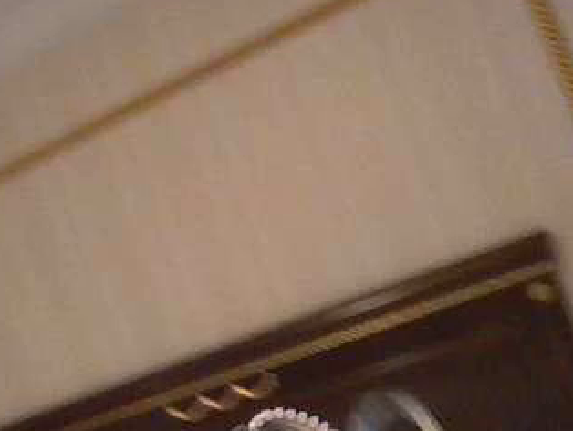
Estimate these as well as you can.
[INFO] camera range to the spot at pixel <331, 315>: 200 centimetres
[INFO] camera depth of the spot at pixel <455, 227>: 198 centimetres
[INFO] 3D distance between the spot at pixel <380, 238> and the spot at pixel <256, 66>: 61 centimetres
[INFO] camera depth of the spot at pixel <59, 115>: 230 centimetres
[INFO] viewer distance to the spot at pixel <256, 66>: 213 centimetres
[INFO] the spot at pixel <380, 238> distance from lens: 203 centimetres
